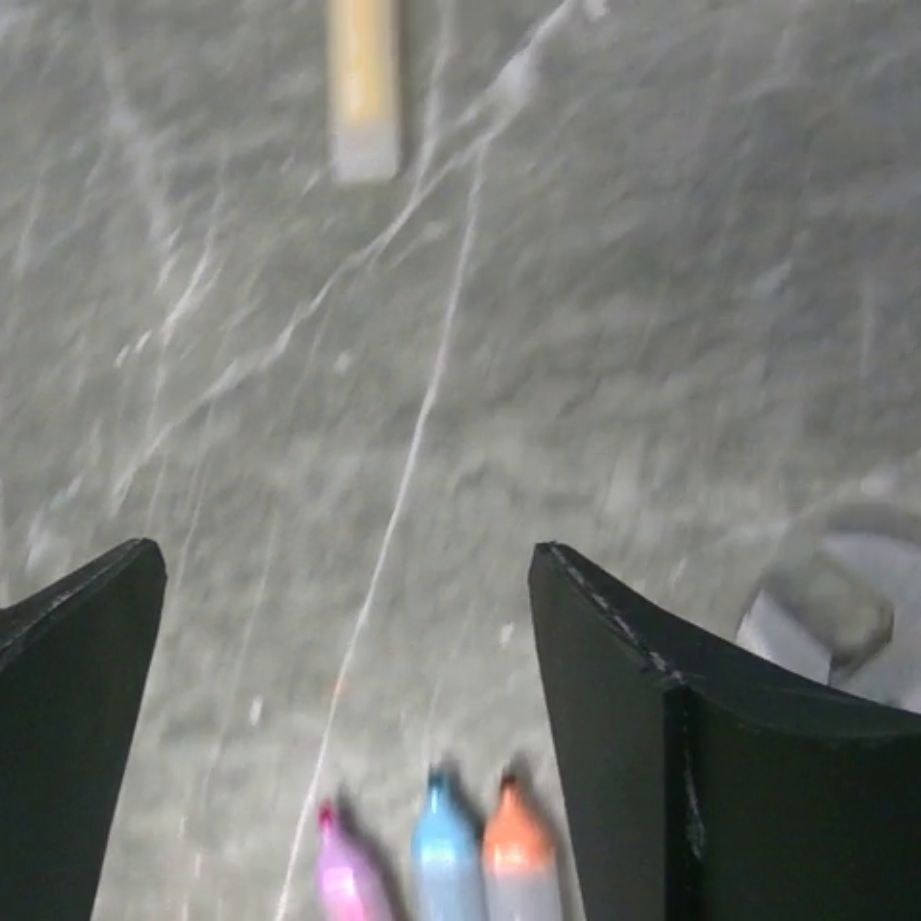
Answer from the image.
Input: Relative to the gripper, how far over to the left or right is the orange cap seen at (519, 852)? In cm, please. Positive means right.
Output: 5.0
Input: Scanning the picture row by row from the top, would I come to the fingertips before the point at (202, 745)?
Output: yes
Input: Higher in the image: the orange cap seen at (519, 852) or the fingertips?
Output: the fingertips
